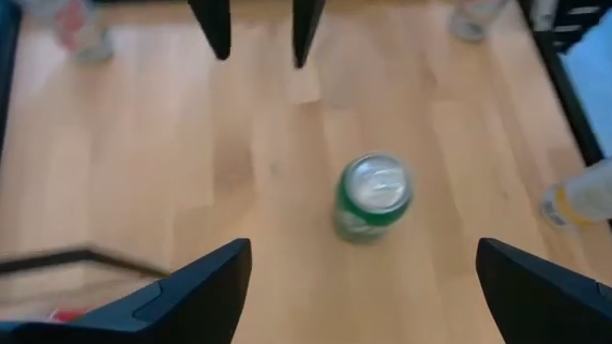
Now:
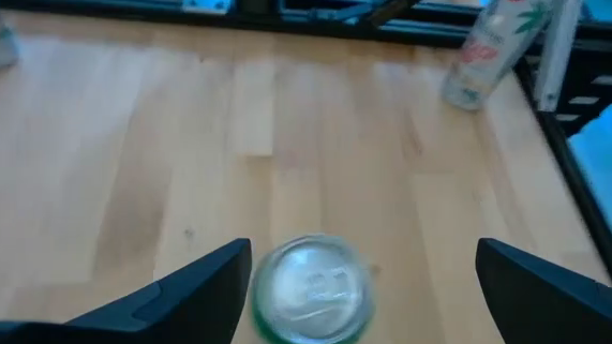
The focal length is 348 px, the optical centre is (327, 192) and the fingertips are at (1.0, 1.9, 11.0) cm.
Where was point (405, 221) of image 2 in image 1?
[428, 139]
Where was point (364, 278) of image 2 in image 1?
[407, 175]
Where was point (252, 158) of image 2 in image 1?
[305, 104]
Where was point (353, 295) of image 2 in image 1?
[402, 184]
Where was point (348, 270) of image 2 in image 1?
[398, 171]
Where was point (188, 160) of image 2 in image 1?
[259, 112]
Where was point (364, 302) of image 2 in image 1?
[409, 187]
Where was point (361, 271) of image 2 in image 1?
[405, 171]
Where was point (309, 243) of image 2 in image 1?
[371, 158]
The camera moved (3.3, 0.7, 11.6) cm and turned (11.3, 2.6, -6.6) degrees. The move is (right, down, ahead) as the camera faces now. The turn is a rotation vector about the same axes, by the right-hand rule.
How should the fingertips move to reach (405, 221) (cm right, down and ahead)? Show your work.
In image 1: (428, 139)
Lens distortion: small
Without the rotation = (428, 139) rotated by (-11.3, -2.6, 6.6) degrees = (412, 219)
Disparity in x = 412 - 405 = 7 px, too small to triangulate
Depth ≈ 33.4 cm
Right of the camera = (x - centre x) × depth / focal length = (405 - 327) × 33.4 / 348 = 7.5 cm
Down from the camera = (y - centre y) × depth / focal length = (221 - 192) × 33.4 / 348 = 2.8 cm
Offset = (right, down, depth) - fingertips = (7.5, 2.8, 33.4) - (1.0, 1.9, 11.0) = (6.5, 0.9, 22.4) cm
Is that point where the fingertips would close? no
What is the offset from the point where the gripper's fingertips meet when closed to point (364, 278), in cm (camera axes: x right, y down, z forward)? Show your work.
In image 1: (407, 175)
Lens distortion: small
Without the rotation = (407, 175) rotated by (-11.3, -2.6, 6.6) degrees = (389, 252)
Disparity in y = 252 - 278 = -26 px
Pixels from centre = 252 - 192 = 60 px
Depth = (focal length × move down - pixels from centre × move ahead) / disparity = (348 × 0.7 - 60 × 11.6) / (-26) = (243.6 - 696) / (-26) = -452.4 / (-26) = 17.4 cm
Right of the camera = (x - centre x) × depth / focal length = (364 - 327) × 17.4 / 348 = 1.8 cm
Down from the camera = (y - centre y) × depth / focal length = (278 - 192) × 17.4 / 348 = 4.3 cm
Offset = (right, down, depth) - fingertips = (1.8, 4.3, 17.4) - (1.0, 1.9, 11.0) = (0.8, 2.4, 6.4) cm
Is that point where the fingertips would close? no
